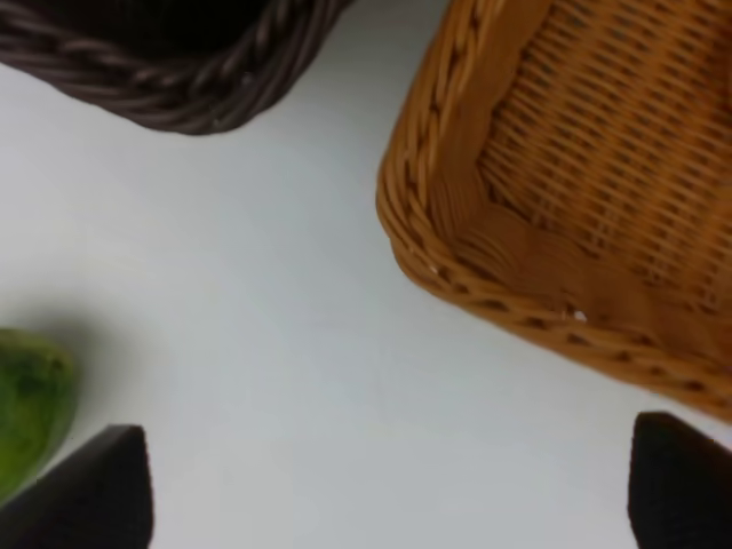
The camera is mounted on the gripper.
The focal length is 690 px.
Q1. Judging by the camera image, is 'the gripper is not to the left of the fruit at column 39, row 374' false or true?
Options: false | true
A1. true

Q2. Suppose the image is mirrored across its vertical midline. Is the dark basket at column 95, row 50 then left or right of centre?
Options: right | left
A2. right

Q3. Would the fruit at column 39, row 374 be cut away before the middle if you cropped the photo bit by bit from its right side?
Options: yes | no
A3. no

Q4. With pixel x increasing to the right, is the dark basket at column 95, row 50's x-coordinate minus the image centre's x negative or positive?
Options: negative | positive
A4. negative

